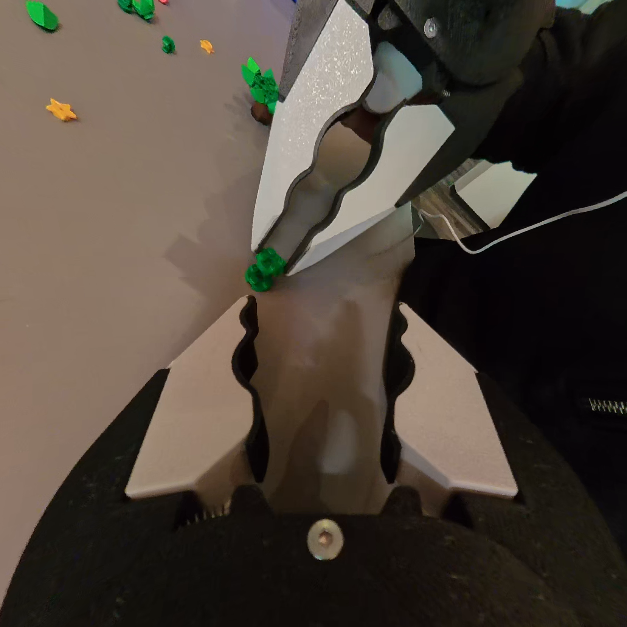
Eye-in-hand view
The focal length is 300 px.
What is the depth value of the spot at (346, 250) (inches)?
9.7

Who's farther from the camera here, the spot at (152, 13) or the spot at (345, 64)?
spot at (152, 13)

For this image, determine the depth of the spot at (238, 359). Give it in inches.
3.8

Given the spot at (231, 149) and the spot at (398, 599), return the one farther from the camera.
spot at (231, 149)

